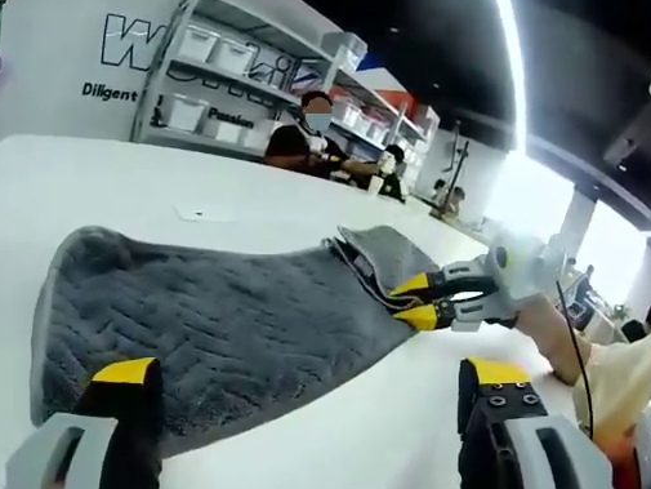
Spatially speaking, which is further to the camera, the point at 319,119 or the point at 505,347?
the point at 319,119

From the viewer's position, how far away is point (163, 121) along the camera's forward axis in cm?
175.6

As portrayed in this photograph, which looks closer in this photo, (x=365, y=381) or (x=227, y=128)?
(x=365, y=381)

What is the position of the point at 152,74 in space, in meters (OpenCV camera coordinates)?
(-1.425, -1.441, 1.621)

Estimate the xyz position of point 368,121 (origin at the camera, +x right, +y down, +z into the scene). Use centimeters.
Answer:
(56.3, -156.9, 324.4)

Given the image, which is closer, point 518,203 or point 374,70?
point 374,70

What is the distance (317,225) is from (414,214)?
103.1 centimetres

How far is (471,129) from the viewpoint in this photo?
5.184m

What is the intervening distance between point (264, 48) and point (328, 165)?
1814 mm

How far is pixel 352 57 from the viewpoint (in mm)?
2454

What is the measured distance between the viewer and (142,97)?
5.609 feet

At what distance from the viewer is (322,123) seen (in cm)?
175.7

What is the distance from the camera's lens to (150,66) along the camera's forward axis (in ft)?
5.283

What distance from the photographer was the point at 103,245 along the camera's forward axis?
0.461ft

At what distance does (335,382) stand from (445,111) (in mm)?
6070

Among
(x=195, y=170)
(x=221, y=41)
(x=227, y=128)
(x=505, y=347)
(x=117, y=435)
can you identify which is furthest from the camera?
(x=227, y=128)

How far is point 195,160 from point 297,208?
37.0 cm

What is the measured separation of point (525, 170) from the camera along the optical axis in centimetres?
466.5

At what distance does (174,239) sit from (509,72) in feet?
13.382

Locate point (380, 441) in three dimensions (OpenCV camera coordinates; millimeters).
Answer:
(37, 124, 137)

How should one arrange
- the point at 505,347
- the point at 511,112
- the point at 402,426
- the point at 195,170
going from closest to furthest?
1. the point at 402,426
2. the point at 505,347
3. the point at 195,170
4. the point at 511,112

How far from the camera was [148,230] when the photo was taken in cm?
26.1

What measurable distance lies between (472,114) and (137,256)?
5803 millimetres
